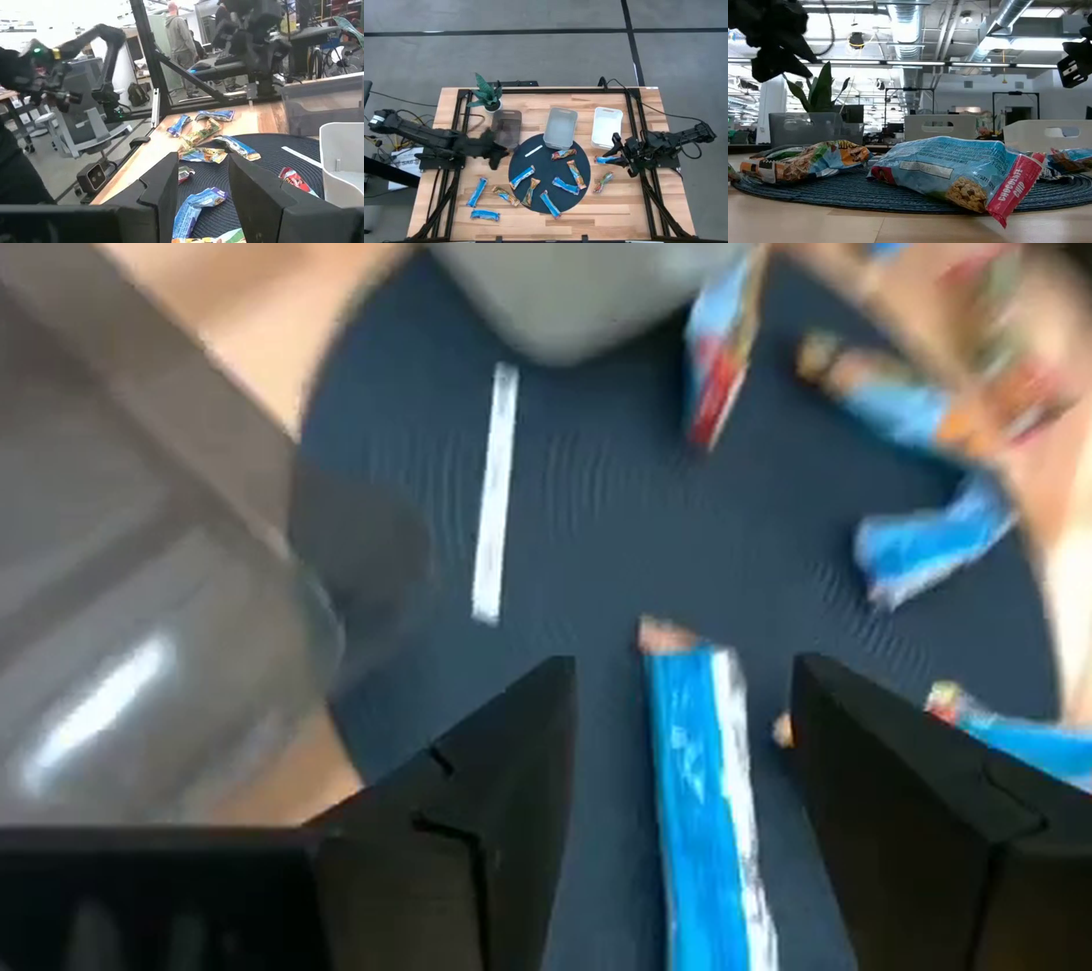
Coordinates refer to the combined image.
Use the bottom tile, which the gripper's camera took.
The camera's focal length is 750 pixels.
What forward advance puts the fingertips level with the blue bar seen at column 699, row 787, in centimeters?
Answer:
11.1 centimeters
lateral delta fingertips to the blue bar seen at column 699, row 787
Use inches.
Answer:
0.6 inches right
